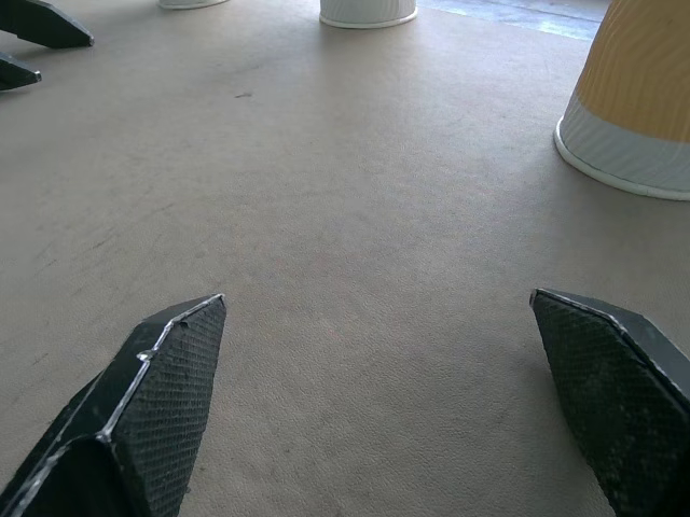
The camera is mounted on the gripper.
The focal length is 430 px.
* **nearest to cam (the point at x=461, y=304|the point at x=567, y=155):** the point at x=461, y=304
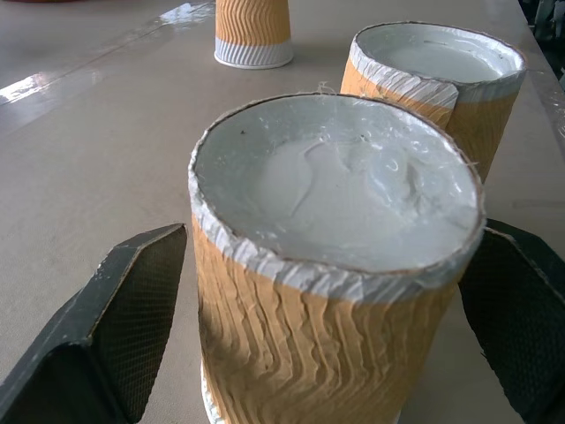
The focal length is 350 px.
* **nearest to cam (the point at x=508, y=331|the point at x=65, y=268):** the point at x=508, y=331
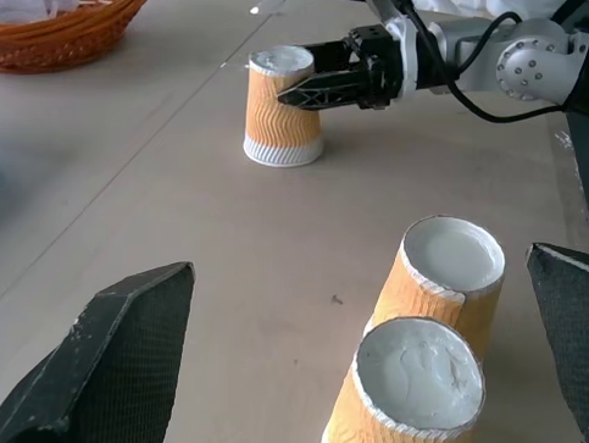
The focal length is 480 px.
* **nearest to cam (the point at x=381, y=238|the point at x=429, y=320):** the point at x=429, y=320
